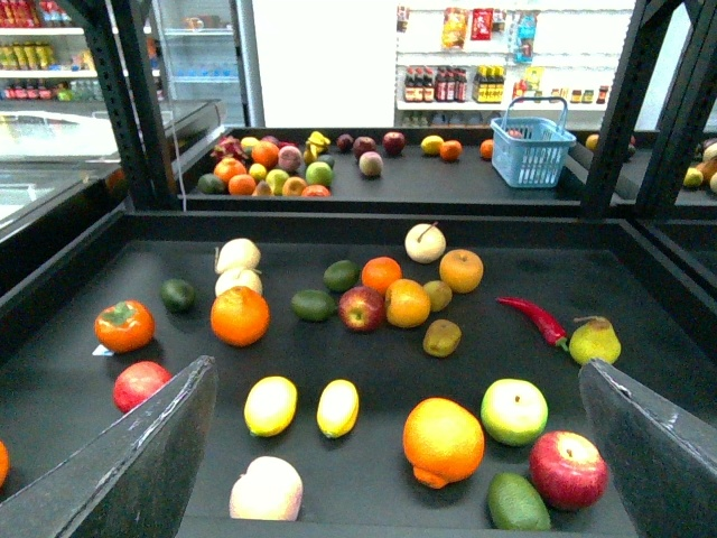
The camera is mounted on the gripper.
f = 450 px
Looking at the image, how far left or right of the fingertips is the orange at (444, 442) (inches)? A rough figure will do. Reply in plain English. Centering the tool tip on the orange at (444, 442) calls for a sideways translation of 3 inches to the right.
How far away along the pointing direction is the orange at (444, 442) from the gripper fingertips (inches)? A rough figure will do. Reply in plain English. The approach-axis offset between the TCP and the orange at (444, 442) is 11 inches.
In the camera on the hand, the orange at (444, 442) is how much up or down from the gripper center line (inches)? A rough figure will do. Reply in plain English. In the gripper's frame, the orange at (444, 442)'s up/down displacement from the approach line is 14 inches down.
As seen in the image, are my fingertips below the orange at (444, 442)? No.
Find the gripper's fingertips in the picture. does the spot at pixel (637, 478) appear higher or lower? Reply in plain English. In the picture, the spot at pixel (637, 478) appears lower than the gripper's fingertips.
